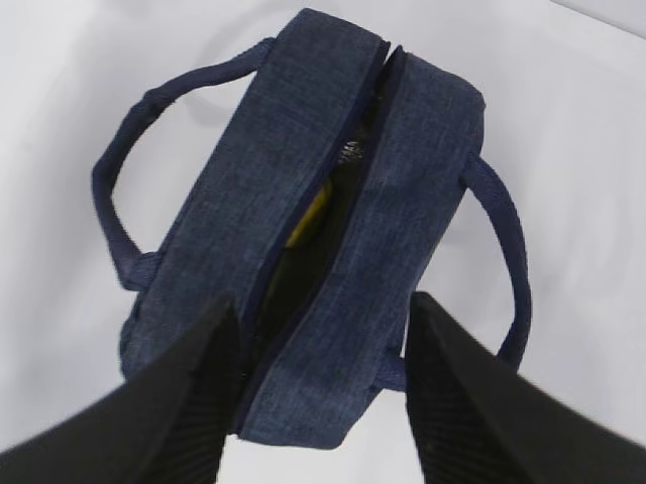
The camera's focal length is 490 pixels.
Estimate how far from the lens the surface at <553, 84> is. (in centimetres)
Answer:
46.0 cm
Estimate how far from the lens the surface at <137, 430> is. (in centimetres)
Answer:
6.7 cm
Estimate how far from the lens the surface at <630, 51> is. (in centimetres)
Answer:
47.0 cm
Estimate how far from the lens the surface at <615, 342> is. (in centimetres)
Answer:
42.8 cm
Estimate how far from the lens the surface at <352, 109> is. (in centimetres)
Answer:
24.0 cm
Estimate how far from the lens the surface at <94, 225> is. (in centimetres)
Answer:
42.1 cm
